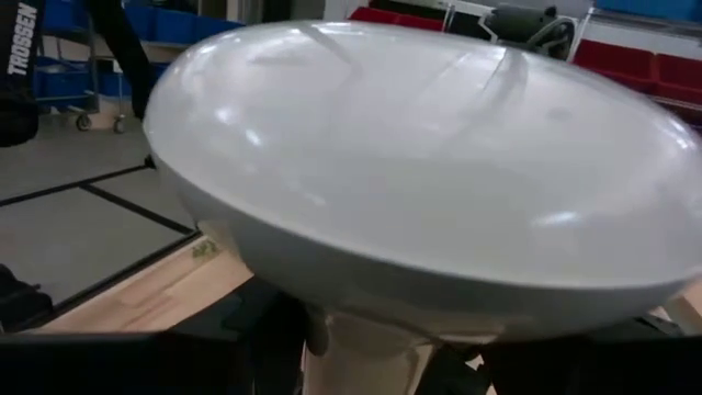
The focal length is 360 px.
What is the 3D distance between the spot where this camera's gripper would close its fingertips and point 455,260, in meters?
0.061

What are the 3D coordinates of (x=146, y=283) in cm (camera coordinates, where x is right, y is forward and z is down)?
(-27.8, 47.3, 11.3)

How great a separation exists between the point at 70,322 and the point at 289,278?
1.542 ft

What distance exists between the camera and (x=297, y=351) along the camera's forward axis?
87 mm

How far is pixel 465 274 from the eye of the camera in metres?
0.048

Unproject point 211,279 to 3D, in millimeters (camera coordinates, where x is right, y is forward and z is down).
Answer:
(-206, 509, 115)

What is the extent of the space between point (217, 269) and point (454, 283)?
1.769ft

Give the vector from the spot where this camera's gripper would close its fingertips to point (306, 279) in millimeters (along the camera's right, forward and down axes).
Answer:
(-18, -55, -6)

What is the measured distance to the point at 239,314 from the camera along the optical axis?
64 millimetres

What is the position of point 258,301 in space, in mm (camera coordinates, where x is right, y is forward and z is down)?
(-19, 69, 20)

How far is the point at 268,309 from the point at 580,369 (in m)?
0.054

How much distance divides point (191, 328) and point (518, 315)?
0.168 feet

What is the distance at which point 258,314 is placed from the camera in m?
0.064

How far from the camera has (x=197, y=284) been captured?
19.35 inches

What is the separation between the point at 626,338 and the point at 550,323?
0.052 feet

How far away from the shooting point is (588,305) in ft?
0.163

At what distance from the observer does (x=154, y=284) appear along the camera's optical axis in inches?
18.65

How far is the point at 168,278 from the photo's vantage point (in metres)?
0.491

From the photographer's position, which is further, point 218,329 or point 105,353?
point 218,329

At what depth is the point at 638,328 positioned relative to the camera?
0.061 meters
